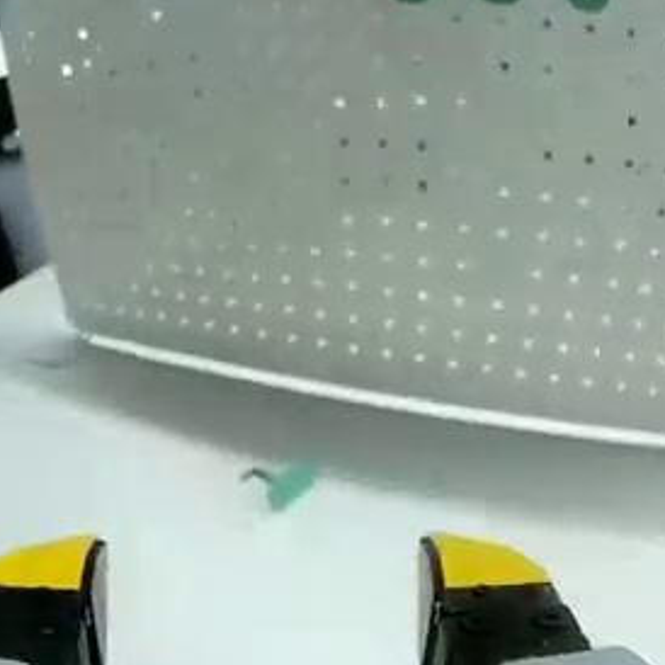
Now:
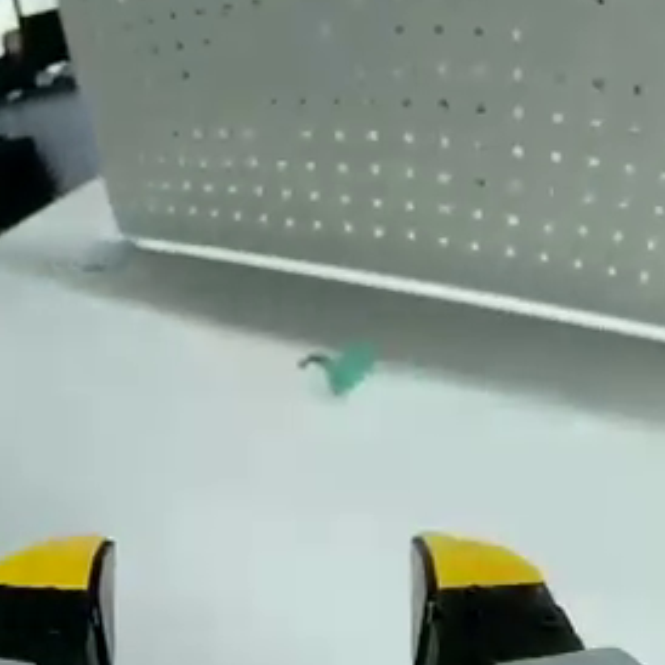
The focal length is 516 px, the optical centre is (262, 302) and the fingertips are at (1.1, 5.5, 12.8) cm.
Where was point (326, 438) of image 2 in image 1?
[268, 553]
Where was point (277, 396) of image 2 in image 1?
[220, 510]
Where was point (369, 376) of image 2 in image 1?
[309, 491]
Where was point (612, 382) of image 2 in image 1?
[553, 484]
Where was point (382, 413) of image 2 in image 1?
[323, 528]
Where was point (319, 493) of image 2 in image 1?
[259, 609]
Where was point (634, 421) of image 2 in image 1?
[577, 521]
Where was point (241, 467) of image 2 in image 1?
[184, 581]
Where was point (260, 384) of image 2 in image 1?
[204, 497]
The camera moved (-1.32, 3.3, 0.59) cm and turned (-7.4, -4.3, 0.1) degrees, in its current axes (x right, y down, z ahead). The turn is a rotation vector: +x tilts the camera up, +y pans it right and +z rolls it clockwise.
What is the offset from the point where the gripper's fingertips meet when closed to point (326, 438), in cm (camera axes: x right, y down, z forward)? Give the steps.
Match in image 1: (268, 553)
Lens distortion: too large to triangulate
Estimated depth ~ 29.5 cm
Right of the camera ~ 3.8 cm
Down from the camera ~ 8.0 cm
From the fingertips = (right, down, depth) - fingertips = (3.8, 8.0, 29.5) - (1.1, 5.5, 12.8) = (2.7, 2.5, 16.7) cm
Between the fingers? no
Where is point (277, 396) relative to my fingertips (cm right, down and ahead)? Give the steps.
Match in image 1: (220, 510)
Lens distortion: too large to triangulate
Estimated depth ~ 33.0 cm
Right of the camera = (x - centre x) * depth / focal length = (277 - 262) * 33.0 / 516 = 1.0 cm
Down from the camera = (y - centre y) * depth / focal length = (396 - 302) * 33.0 / 516 = 6.0 cm
From the fingertips = (right, down, depth) - fingertips = (1.0, 6.0, 33.0) - (1.1, 5.5, 12.8) = (-0.1, 0.5, 20.2) cm
Between the fingers? no
